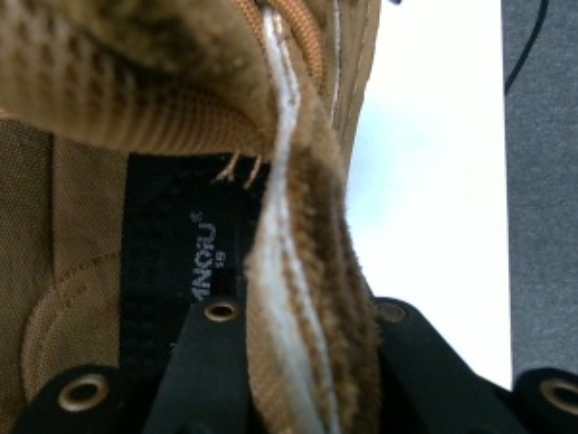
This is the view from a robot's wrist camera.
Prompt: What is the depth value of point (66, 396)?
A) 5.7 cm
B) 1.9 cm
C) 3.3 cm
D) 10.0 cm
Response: A)

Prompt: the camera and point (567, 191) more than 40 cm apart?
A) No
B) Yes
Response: B)

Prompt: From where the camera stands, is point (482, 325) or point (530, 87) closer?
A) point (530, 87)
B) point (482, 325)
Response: B)

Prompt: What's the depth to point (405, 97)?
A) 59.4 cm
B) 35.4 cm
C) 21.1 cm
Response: B)

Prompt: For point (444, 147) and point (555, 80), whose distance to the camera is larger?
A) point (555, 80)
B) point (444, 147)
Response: A)

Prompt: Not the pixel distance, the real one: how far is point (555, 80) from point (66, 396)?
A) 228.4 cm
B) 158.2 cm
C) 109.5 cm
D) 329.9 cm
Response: C)

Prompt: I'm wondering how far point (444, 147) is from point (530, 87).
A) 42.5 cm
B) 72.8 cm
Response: B)

